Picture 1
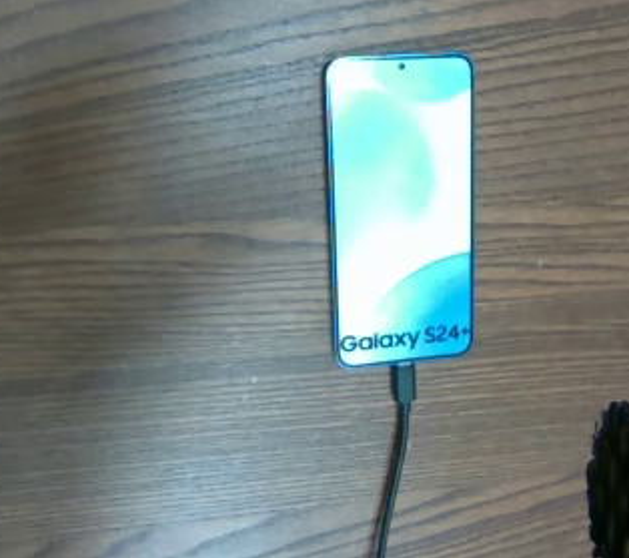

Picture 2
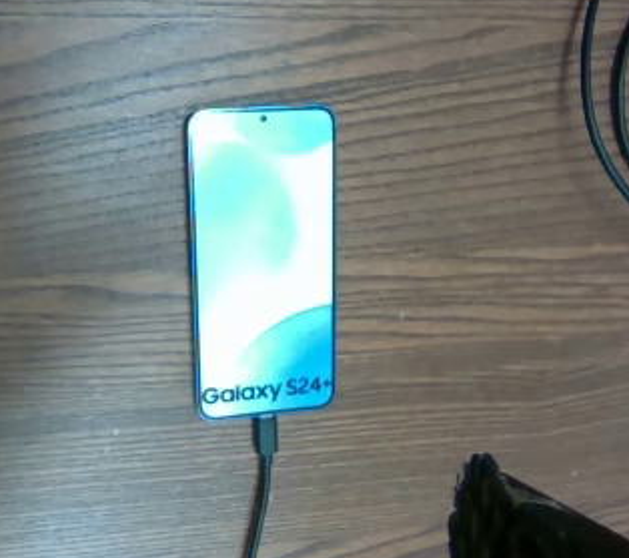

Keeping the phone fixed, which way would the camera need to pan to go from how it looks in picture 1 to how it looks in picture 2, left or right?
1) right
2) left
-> 1
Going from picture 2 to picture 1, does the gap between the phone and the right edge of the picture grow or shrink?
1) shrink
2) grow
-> 1
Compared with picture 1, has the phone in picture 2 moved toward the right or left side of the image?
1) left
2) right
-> 1
